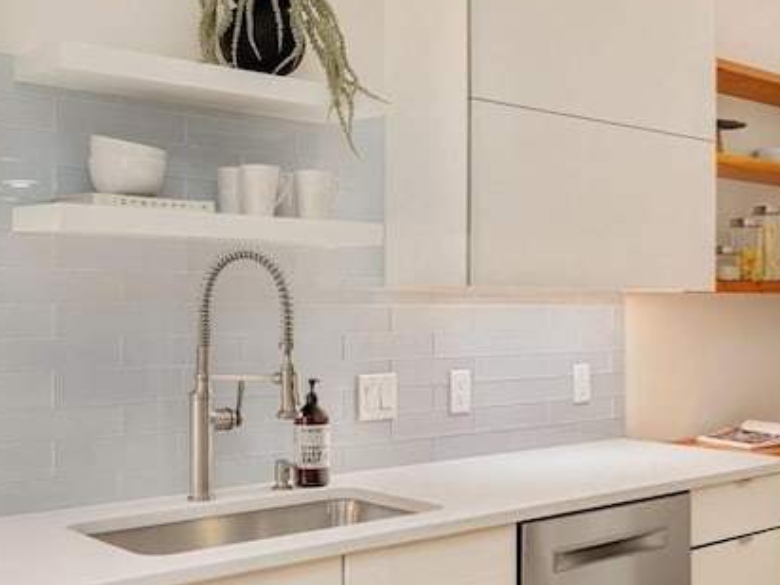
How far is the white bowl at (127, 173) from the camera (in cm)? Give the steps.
Edge pixels: (88, 172), (165, 177)
Physical span: about 14.9 cm
Span in the image = sqrt((165 - 88)^2 + (177 - 172)^2) = 77 px
Focal length: about 1150 px
Depth = focal length * physical span / span in the image = 1150 * 14.9 / 77 = 222.5 cm
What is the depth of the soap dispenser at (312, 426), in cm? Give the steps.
Edge pixels: (312, 377), (312, 487)
Physical span: about 24.3 cm
Span in the image = 487 - 377 = 110 px
Depth = focal length * physical span / span in the image = 1150 * 24.3 / 110 = 254.0 cm
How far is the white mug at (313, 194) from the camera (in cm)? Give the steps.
Edge pixels: (313, 169), (313, 219)
Physical span: about 10.8 cm
Span in the image = 219 - 169 = 50 px
Depth = focal length * physical span / span in the image = 1150 * 10.8 / 50 = 248.4 cm
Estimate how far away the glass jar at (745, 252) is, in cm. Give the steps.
Edge pixels: (743, 217), (748, 281)
Physical span: about 20.9 cm
Span in the image = sqrt((748 - 743)^2 + (281 - 217)^2) = 64 px
Depth = focal length * physical span / span in the image = 1150 * 20.9 / 64 = 375.5 cm
